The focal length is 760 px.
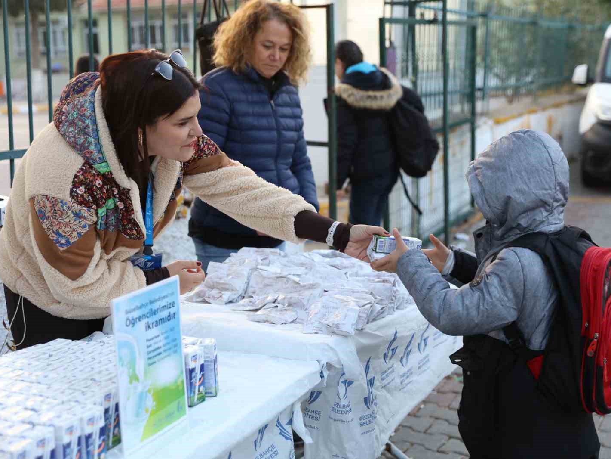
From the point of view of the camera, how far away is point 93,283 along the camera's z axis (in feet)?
6.97

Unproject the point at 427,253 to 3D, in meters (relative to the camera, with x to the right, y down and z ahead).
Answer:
(0.42, 0.08, 2.60)

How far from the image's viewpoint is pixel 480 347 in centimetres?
222

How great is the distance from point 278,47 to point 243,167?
894 millimetres

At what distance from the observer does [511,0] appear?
17423mm

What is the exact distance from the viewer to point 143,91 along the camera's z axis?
6.85ft

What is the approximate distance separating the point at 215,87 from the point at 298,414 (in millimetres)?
1745

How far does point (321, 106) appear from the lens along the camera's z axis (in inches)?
306

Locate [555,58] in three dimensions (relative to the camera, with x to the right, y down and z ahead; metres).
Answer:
(4.33, -2.96, 13.18)

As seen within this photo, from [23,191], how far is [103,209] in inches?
8.8

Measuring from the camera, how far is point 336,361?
7.51 feet

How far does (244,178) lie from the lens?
2.75 metres

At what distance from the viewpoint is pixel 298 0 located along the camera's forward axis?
652cm

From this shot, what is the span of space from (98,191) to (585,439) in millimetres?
1548

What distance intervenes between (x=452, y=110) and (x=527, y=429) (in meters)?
5.71

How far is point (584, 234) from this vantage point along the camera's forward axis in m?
2.15

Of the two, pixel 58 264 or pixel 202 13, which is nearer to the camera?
pixel 58 264

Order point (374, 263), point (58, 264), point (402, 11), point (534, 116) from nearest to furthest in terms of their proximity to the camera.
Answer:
point (58, 264) → point (374, 263) → point (402, 11) → point (534, 116)

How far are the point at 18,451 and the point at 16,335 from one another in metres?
1.02

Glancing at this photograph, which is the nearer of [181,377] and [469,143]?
[181,377]

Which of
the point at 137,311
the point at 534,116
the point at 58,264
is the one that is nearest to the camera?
the point at 137,311

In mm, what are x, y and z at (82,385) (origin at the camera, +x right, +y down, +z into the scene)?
(-490, 343, 1683)

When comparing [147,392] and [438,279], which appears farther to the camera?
[438,279]
